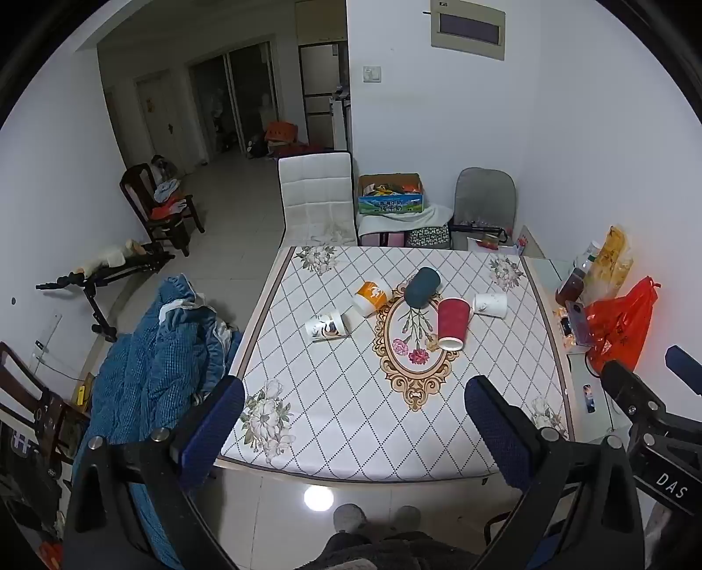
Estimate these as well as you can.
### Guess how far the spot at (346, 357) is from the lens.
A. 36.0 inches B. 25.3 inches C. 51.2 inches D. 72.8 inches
B

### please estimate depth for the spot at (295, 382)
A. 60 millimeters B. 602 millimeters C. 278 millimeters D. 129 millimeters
B

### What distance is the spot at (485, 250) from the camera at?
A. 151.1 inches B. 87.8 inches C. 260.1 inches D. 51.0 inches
D

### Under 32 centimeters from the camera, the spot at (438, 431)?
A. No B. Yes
A

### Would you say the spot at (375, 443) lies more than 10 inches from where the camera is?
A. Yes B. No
A

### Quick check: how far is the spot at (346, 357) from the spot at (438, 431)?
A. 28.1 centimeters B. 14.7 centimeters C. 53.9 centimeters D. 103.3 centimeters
A

